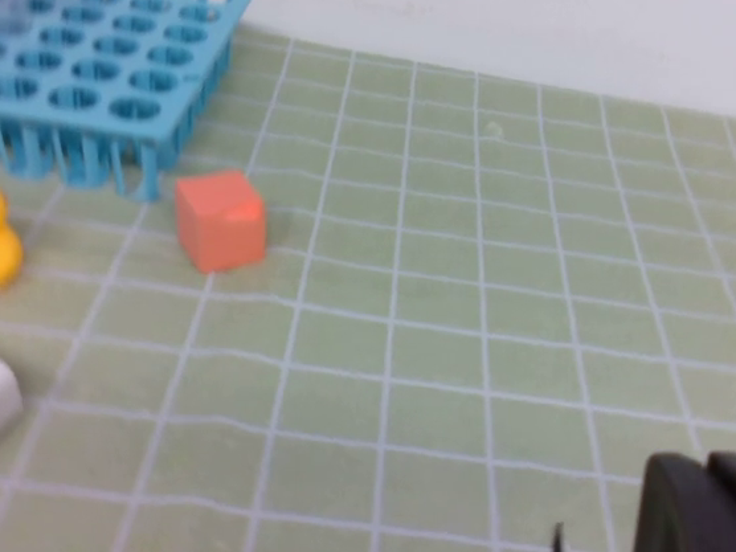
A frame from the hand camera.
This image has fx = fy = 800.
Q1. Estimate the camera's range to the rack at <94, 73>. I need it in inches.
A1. Looks like 18.3 inches.

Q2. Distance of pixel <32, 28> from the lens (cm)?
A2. Approximately 47.4 centimeters.

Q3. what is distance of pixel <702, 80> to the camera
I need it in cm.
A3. Roughly 59.8 centimeters from the viewpoint.

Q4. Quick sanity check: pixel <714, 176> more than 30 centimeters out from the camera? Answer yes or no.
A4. yes

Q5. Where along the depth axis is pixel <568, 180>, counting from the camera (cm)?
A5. That's 51.8 centimeters.

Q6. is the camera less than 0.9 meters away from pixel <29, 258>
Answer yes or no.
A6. yes

